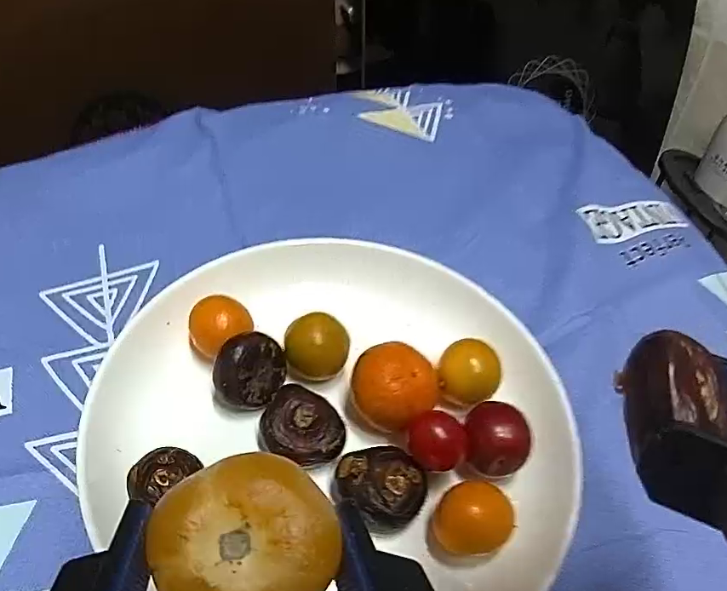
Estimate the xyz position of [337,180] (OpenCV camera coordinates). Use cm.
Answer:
(-1.8, -9.3, 41.8)

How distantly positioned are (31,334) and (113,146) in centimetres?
21.4

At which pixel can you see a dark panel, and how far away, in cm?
(520, 5), 97.9 cm

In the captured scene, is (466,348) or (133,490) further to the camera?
(466,348)

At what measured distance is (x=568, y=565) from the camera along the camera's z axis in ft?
0.791

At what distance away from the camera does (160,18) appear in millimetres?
819

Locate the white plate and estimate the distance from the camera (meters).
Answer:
[546, 550], 0.218 meters

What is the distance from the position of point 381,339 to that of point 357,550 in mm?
222

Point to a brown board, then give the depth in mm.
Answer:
[111,39], 803 mm

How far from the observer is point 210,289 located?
0.974ft

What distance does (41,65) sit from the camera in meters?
0.765

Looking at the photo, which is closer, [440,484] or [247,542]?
[247,542]

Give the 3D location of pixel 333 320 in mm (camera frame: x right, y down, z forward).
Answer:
(-16, 13, 278)

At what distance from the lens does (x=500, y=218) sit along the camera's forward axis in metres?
0.409

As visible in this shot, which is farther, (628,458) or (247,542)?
(628,458)

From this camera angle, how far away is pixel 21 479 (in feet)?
0.743

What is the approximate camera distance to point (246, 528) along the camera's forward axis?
92 mm

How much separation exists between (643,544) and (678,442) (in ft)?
0.736

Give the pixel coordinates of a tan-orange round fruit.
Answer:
(243,546)

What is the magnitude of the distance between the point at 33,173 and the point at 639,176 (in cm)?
60.2

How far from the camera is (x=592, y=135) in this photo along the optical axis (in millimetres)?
534
